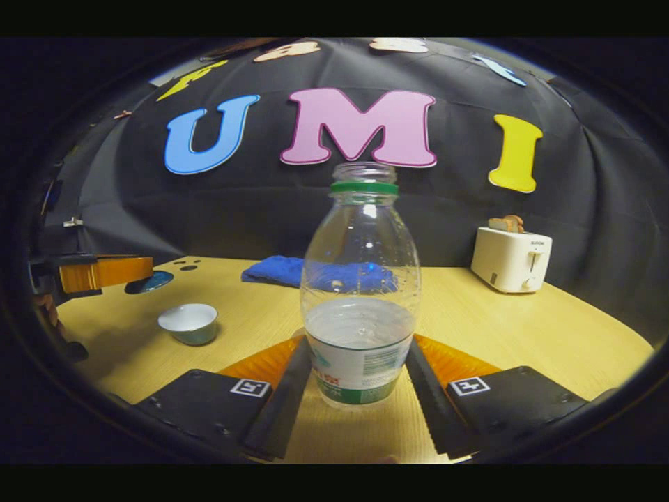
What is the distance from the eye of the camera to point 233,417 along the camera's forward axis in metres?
0.05

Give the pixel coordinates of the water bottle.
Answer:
(360,293)

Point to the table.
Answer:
[538, 328]

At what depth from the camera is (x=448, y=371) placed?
0.278 ft

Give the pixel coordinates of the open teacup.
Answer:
(187,323)

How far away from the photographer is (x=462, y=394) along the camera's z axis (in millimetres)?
60

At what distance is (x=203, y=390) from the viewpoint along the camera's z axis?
0.06 meters

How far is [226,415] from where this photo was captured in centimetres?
5.1

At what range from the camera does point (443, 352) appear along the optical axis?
0.346ft

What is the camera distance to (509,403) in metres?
0.04

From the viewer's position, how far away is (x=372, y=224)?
0.10m

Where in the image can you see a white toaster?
(510, 259)
